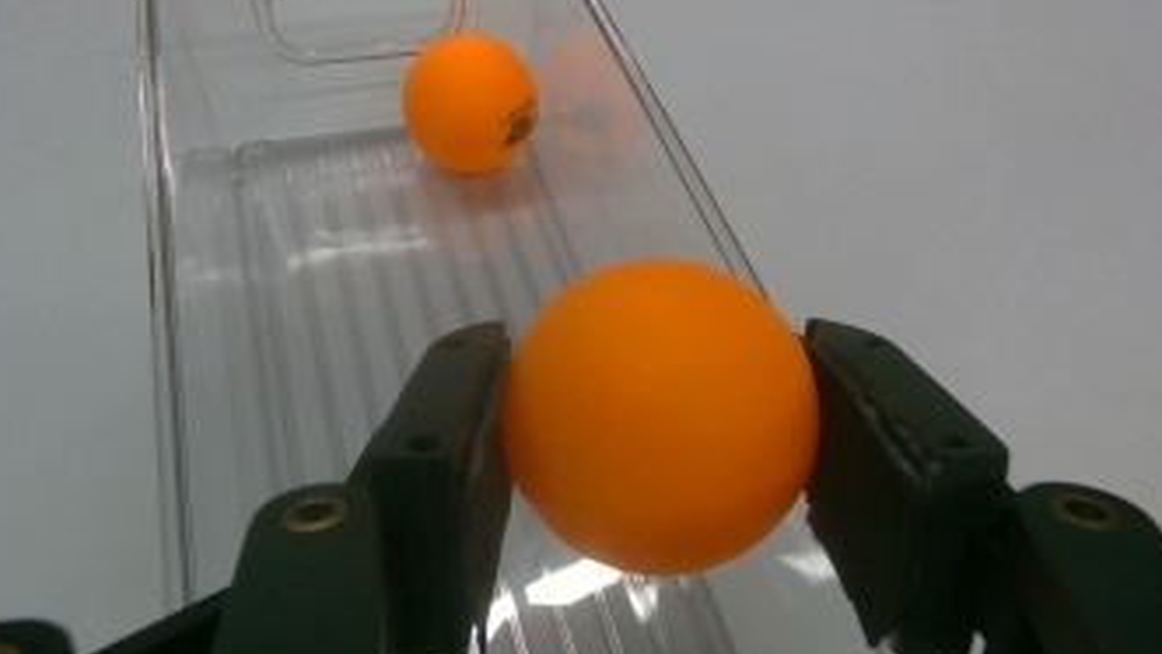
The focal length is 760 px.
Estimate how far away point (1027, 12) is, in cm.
33.5
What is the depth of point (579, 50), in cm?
19.5
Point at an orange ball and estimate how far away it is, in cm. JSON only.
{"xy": [659, 393], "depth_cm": 7.8}
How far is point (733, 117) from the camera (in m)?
0.273
